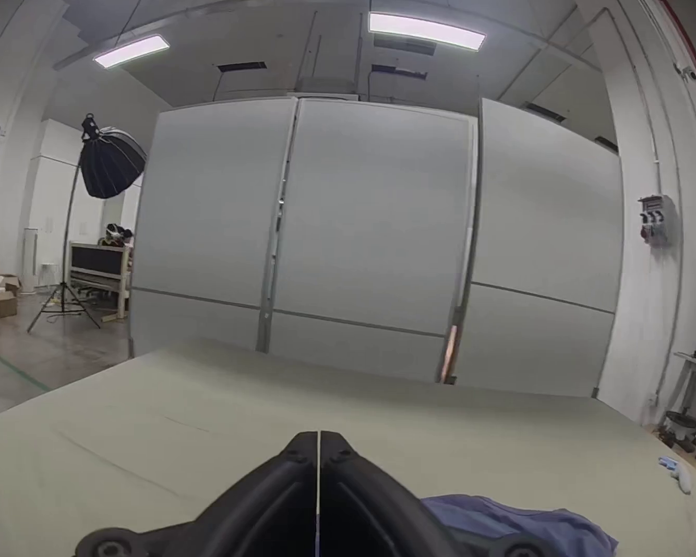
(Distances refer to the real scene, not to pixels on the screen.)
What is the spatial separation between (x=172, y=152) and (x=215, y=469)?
72.11 inches

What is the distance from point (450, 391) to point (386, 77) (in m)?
7.33

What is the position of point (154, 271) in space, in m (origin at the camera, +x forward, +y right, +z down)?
(1.574, -1.186, -0.069)

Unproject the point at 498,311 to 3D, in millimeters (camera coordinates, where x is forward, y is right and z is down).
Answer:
(1487, 823, 163)

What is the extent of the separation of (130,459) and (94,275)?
12.097ft

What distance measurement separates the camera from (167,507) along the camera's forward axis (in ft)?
1.01

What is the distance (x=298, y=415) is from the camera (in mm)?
705

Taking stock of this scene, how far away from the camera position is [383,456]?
0.58 metres

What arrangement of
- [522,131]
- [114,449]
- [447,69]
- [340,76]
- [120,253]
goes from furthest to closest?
[340,76], [447,69], [120,253], [522,131], [114,449]

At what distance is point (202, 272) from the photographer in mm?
1558

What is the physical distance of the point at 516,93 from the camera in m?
5.17

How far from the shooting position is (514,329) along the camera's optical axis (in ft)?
4.87

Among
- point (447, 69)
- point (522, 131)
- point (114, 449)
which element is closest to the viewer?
point (114, 449)

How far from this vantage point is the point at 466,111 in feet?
22.59

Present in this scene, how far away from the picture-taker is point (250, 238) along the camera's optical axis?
154.2 centimetres

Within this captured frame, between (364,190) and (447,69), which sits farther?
(447,69)

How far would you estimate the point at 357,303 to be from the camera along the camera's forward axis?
5.034 feet

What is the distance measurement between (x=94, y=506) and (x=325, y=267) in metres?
1.39

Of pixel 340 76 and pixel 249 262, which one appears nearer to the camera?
pixel 249 262

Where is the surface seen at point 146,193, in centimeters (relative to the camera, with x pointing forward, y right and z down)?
(156.7, -126.7, -58.1)

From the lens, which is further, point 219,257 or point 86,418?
point 219,257

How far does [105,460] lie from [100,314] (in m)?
3.55

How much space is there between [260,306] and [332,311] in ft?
1.30
